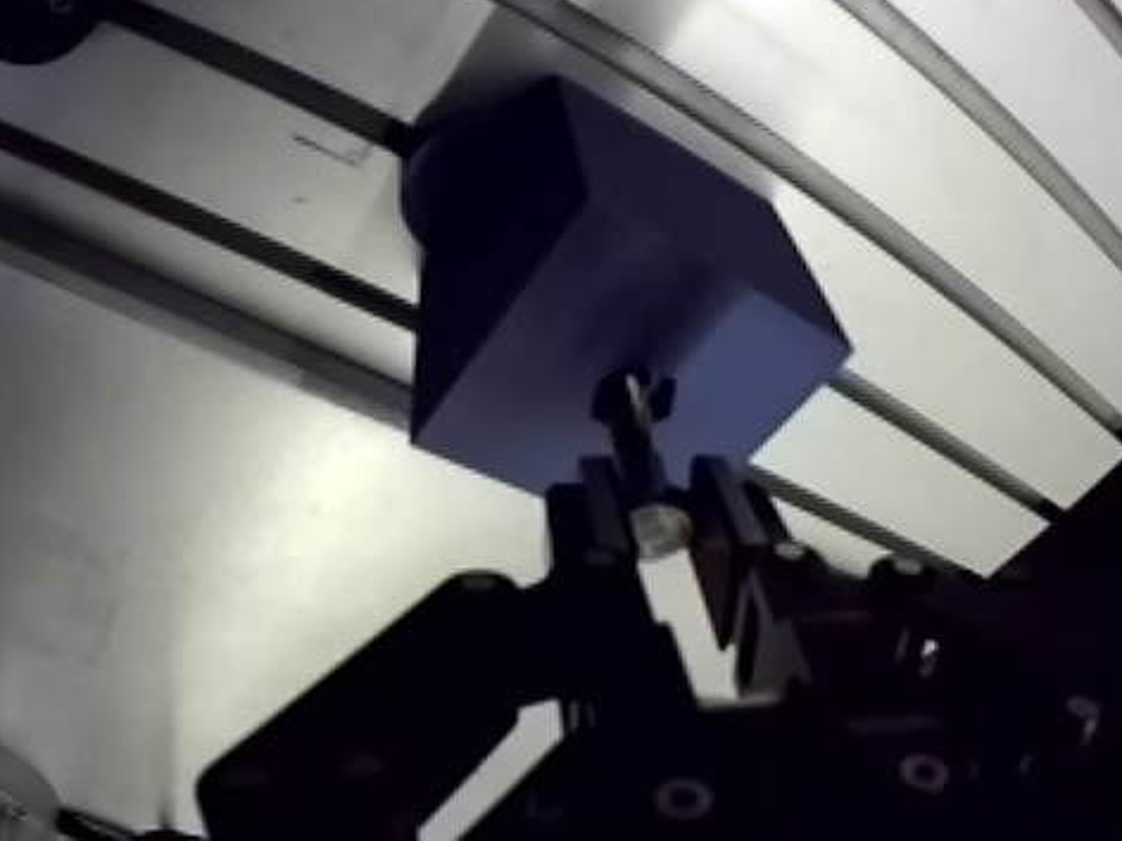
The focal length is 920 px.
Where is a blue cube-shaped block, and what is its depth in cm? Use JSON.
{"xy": [612, 260], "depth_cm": 17.8}
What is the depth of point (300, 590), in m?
0.336
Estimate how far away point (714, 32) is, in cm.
21.5
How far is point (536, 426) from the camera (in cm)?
20.5
